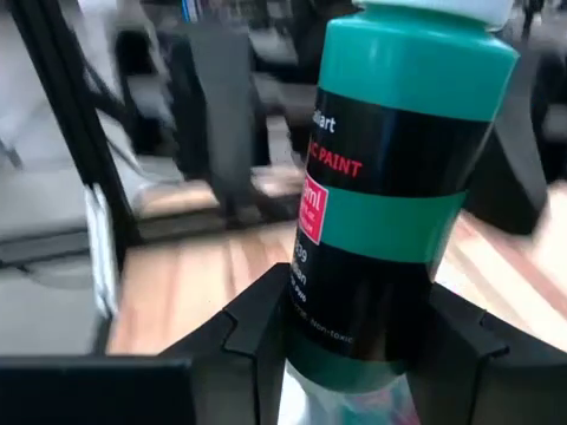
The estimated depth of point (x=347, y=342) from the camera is 0.082 m.
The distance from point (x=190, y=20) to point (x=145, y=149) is 0.055 m.
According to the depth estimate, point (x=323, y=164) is 0.074 m from the camera.
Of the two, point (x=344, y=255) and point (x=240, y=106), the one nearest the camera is point (x=344, y=255).
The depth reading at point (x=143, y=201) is 0.645 m.
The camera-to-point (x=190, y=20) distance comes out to 0.128 m.
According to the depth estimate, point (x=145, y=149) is 0.160 m from the camera.
